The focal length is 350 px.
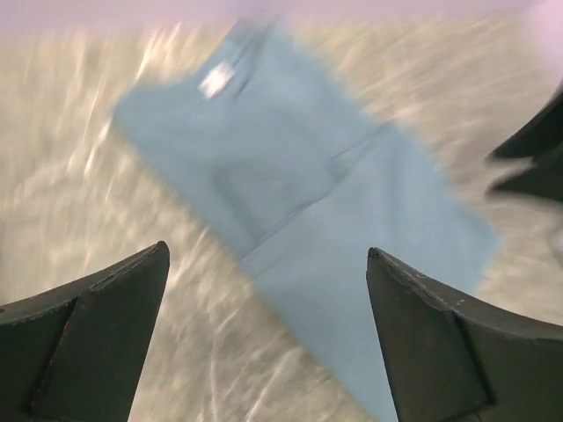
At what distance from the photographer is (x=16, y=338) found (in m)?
0.06

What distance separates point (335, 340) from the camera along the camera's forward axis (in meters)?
0.36

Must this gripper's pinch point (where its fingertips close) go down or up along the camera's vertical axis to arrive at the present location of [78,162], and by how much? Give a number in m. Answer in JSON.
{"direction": "up", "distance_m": 0.068}

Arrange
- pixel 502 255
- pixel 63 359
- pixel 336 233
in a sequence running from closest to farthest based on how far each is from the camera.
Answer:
pixel 63 359
pixel 336 233
pixel 502 255

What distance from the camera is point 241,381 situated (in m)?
0.32

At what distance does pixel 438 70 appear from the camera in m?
0.54

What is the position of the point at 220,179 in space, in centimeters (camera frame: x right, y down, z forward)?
(-6.5, -3.7, 37.7)

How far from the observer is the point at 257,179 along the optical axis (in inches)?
15.37

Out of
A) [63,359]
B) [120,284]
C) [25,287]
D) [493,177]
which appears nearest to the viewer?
[63,359]

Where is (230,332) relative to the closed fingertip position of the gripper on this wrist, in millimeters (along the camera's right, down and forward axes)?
(-43, 99, 185)

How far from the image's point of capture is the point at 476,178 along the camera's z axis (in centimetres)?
49.8

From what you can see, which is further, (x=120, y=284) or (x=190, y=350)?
(x=190, y=350)

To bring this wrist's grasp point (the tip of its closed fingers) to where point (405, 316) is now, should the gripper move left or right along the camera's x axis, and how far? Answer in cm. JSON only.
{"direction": "right", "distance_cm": 4.3}

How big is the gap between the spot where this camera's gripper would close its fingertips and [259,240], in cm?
22.2

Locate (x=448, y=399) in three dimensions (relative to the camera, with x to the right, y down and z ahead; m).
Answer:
(0.038, 0.042, 0.077)

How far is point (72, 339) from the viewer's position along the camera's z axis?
0.08 m

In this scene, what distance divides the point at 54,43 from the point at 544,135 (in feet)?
1.69

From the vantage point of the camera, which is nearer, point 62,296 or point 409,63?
point 62,296

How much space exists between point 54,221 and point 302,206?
0.817 ft

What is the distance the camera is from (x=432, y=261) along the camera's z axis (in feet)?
1.41

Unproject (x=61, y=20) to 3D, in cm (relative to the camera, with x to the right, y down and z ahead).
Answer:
(-23.0, -20.2, 35.8)

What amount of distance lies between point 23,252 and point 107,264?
0.07 m

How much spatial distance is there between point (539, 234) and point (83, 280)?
0.60 metres

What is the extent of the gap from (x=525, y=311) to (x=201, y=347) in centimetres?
42.3

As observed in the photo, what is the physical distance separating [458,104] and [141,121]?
46.5 centimetres

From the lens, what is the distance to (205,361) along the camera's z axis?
320 mm

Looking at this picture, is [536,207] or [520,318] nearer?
[520,318]
